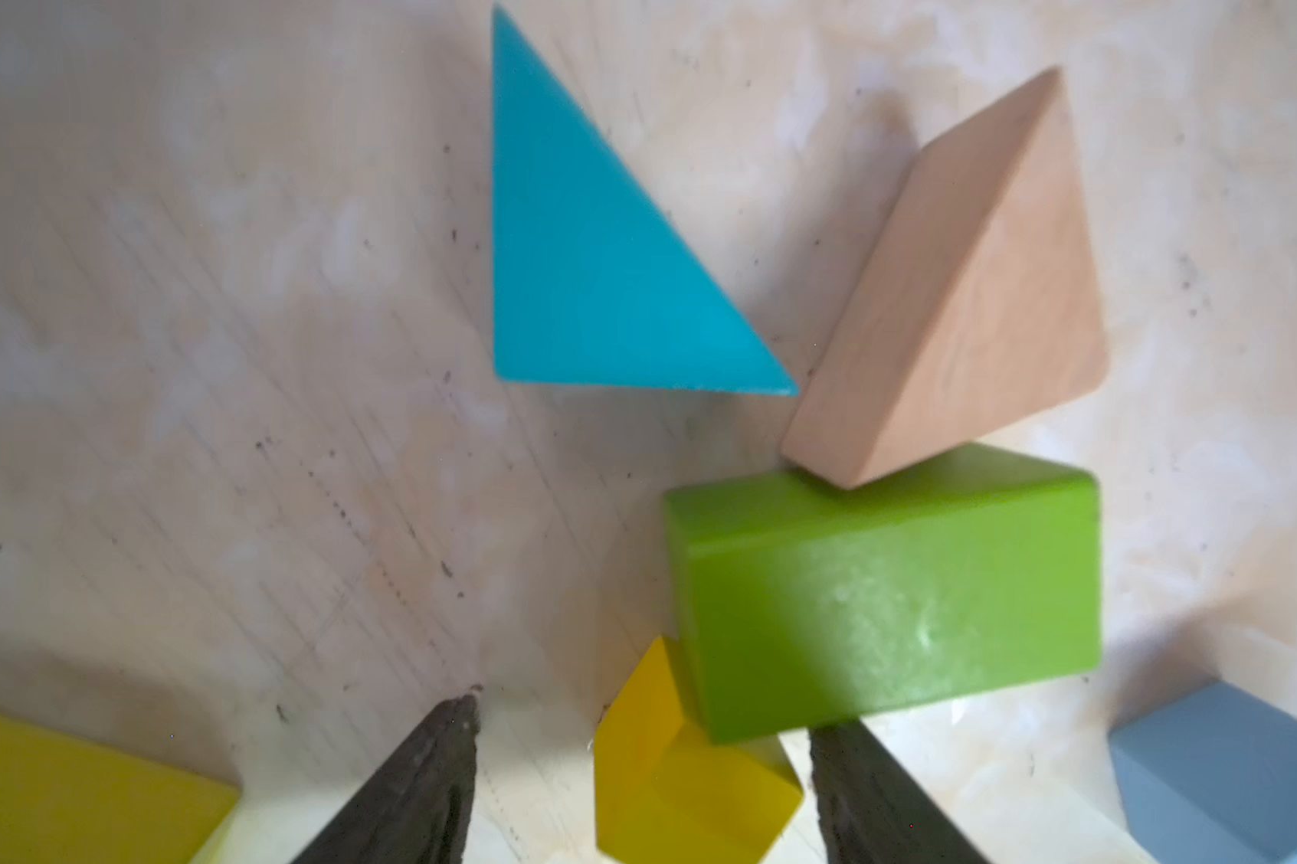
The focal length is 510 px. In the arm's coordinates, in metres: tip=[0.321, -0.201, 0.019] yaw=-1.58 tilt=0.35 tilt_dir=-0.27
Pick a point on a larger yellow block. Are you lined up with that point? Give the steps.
Larger yellow block: pixel (27, 795)
Going straight down, the gripper lands at: (632, 730)
Offset right in the image ~ -0.099 m
Offset up in the image ~ -0.002 m
Image right, in the arm's axes = (cos(yaw), sin(yaw)) = (cos(-1.58), sin(-1.58)) = (-0.009, -1.000)
Image up, in the arm's axes = (-sin(yaw), cos(yaw)) = (1.000, -0.009)
Move = offset right * image right + offset up * image up = -0.099 * (-0.009, -1.000) + (-0.002) * (1.000, -0.009) = (-0.001, 0.099) m
New position = tip + move = (0.321, -0.201) + (-0.001, 0.099) = (0.320, -0.102) m
Length of the move = sqrt((-0.001)**2 + 0.099**2) = 0.099 m
Lined up (within 0.02 m)? 0.099 >= 0.02, so no
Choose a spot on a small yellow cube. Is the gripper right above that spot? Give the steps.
Small yellow cube: pixel (686, 795)
Going straight down, the gripper lands at: (632, 730)
Offset right in the image ~ 0.006 m
Offset up in the image ~ 0.003 m
Image right, in the arm's axes = (cos(yaw), sin(yaw)) = (cos(-1.58), sin(-1.58)) = (-0.009, -1.000)
Image up, in the arm's axes = (-sin(yaw), cos(yaw)) = (1.000, -0.009)
Move = offset right * image right + offset up * image up = 0.006 * (-0.009, -1.000) + 0.003 * (1.000, -0.009) = (0.003, -0.006) m
New position = tip + move = (0.321, -0.201) + (0.003, -0.006) = (0.324, -0.207) m
Length of the move = sqrt(0.003**2 + (-0.006)**2) = 0.007 m
Lined up (within 0.02 m)? 0.007 < 0.02, so yes
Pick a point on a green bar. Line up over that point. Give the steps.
Green bar: pixel (887, 587)
Going straight down, the gripper lands at: (632, 730)
Offset right in the image ~ 0.033 m
Offset up in the image ~ 0.034 m
Image right, in the arm's axes = (cos(yaw), sin(yaw)) = (cos(-1.58), sin(-1.58)) = (-0.009, -1.000)
Image up, in the arm's axes = (-sin(yaw), cos(yaw)) = (1.000, -0.009)
Move = offset right * image right + offset up * image up = 0.033 * (-0.009, -1.000) + 0.034 * (1.000, -0.009) = (0.034, -0.033) m
New position = tip + move = (0.321, -0.201) + (0.034, -0.033) = (0.355, -0.234) m
Length of the move = sqrt(0.034**2 + (-0.033)**2) = 0.047 m
Already lined up (within 0.02 m)? 0.047 >= 0.02, so no
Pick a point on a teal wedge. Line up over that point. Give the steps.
Teal wedge: pixel (593, 263)
Going straight down, the gripper lands at: (632, 730)
Offset right in the image ~ -0.007 m
Offset up in the image ~ 0.074 m
Image right, in the arm's axes = (cos(yaw), sin(yaw)) = (cos(-1.58), sin(-1.58)) = (-0.009, -1.000)
Image up, in the arm's axes = (-sin(yaw), cos(yaw)) = (1.000, -0.009)
Move = offset right * image right + offset up * image up = -0.007 * (-0.009, -1.000) + 0.074 * (1.000, -0.009) = (0.074, 0.006) m
New position = tip + move = (0.321, -0.201) + (0.074, 0.006) = (0.395, -0.195) m
Length of the move = sqrt(0.074**2 + 0.006**2) = 0.074 m
Already lined up (within 0.02 m)? 0.074 >= 0.02, so no
